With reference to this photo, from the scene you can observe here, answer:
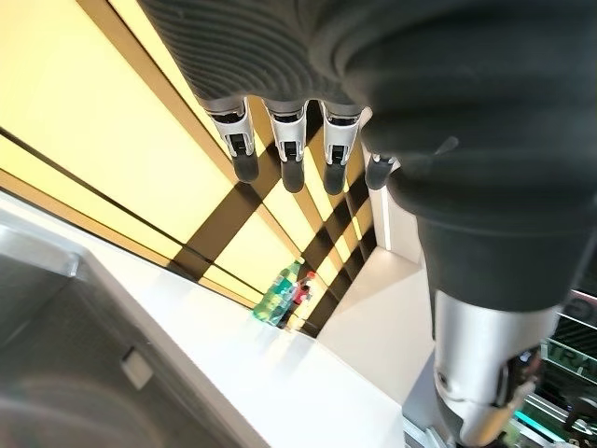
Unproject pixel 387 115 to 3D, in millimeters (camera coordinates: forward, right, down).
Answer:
(63, 18, -27)

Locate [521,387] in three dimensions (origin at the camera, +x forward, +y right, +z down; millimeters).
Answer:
(107, 79, 54)

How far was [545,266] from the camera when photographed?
0.214ft

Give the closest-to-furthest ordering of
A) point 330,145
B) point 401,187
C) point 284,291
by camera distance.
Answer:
point 401,187
point 330,145
point 284,291

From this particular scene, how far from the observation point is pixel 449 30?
4.7 centimetres

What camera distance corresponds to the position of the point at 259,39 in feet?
0.22

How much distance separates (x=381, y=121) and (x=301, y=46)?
25 mm

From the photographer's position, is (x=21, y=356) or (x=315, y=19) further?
(x=21, y=356)

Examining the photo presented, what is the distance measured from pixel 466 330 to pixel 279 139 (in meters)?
0.12

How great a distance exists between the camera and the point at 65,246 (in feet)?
1.25

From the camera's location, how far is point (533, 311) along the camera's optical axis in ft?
0.24

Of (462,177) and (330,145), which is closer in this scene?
(462,177)

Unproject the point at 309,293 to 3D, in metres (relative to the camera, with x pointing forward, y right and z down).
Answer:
(1.001, 0.014, 0.182)

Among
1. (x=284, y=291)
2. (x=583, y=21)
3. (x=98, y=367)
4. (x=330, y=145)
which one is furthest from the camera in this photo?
(x=284, y=291)

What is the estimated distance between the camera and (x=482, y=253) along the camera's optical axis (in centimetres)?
6.8

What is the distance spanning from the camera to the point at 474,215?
0.203 feet

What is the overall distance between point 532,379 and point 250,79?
0.474ft

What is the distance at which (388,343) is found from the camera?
1266 millimetres

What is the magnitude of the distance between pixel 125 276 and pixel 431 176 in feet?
1.46

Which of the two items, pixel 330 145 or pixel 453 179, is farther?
pixel 330 145

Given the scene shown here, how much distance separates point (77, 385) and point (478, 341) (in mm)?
421

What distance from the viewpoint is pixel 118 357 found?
0.33 meters
